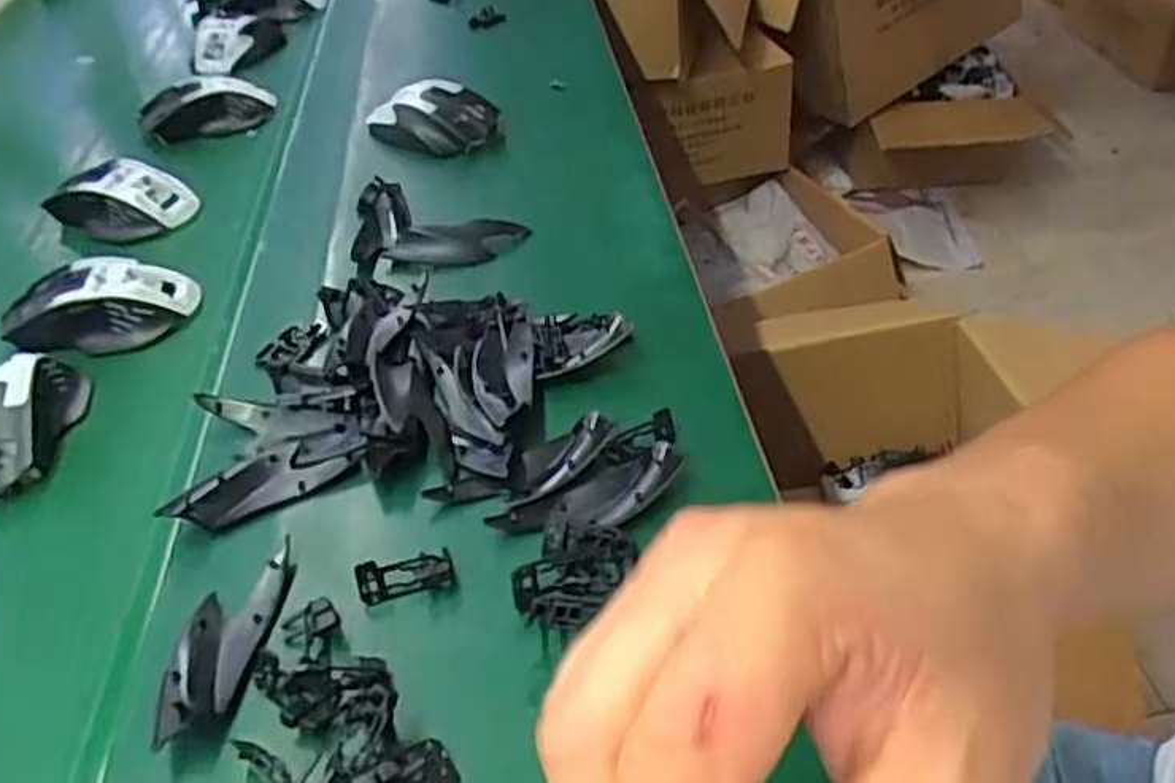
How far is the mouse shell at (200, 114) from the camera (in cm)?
79.3
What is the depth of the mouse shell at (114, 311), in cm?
57.3
